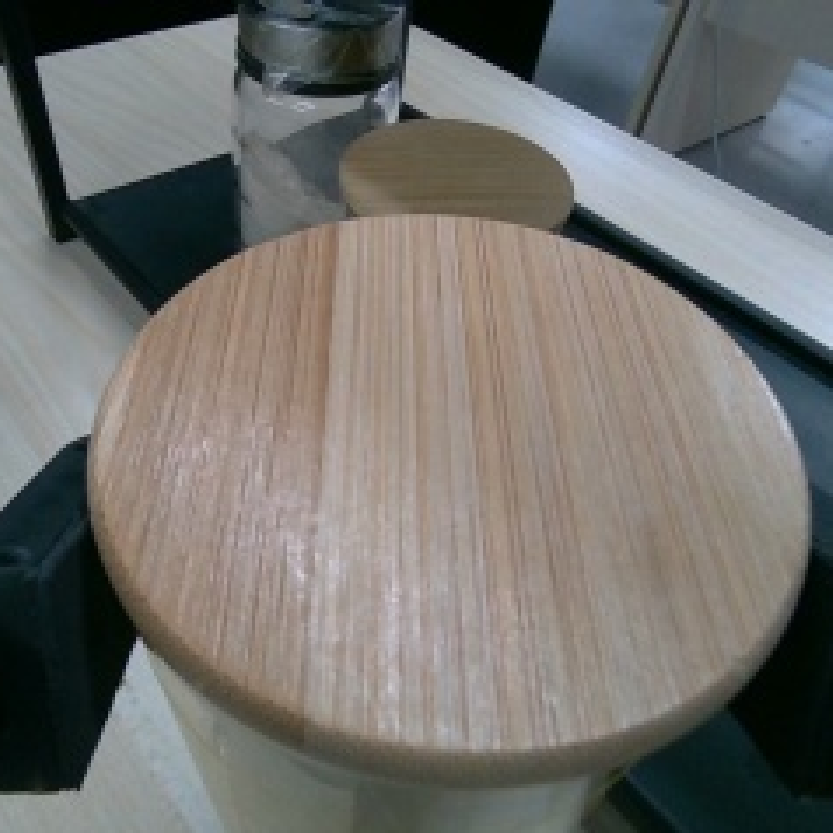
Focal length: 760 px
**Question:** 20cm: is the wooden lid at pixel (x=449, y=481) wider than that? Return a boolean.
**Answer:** False

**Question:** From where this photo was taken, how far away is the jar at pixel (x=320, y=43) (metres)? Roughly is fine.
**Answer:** Approx. 0.24m.

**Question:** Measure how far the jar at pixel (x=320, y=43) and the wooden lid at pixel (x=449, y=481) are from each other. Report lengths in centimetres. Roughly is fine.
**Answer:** Approx. 22cm.

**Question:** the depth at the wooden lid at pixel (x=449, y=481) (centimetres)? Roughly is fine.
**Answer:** Approx. 7cm.

